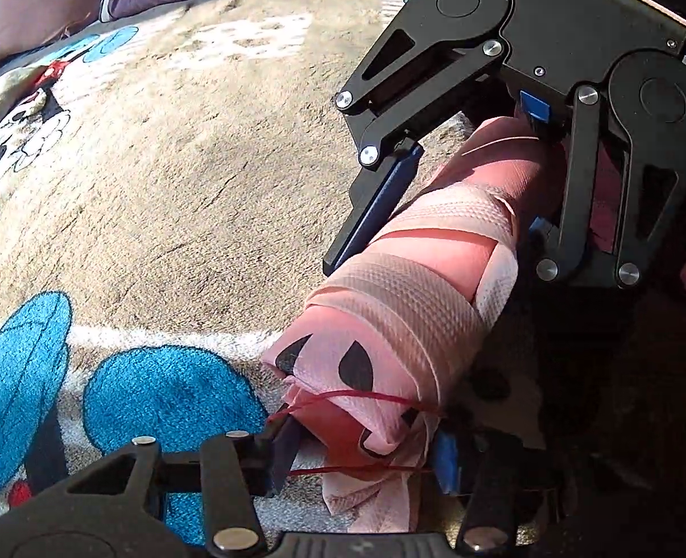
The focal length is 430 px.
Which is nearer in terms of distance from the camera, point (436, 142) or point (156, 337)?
point (156, 337)

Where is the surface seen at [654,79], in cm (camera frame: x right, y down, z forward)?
(9.9, -6.7, 9.9)

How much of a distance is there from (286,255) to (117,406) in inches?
4.12

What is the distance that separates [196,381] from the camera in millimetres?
162

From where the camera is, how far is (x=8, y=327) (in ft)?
0.610

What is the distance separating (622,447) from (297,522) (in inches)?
5.21

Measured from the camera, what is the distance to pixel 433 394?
0.362 feet

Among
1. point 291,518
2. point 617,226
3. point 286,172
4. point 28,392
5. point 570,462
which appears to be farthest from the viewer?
point 286,172

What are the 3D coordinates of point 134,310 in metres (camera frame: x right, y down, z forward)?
(-0.100, 0.014, 0.187)

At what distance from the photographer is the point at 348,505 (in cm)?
12.0

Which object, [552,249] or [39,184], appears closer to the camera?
[552,249]

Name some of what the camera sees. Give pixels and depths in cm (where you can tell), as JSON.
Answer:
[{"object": "plush blanket", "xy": [166, 205], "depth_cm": 22.9}, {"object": "shopping bag", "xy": [411, 296], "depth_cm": 11.6}, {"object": "thin red cord", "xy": [352, 394]}]

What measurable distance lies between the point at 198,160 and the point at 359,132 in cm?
14.4

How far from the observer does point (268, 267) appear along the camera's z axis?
0.652 feet

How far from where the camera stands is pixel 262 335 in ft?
0.568

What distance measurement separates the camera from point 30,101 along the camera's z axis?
1.299ft

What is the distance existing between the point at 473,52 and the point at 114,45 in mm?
556

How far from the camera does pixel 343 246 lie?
15.2 cm
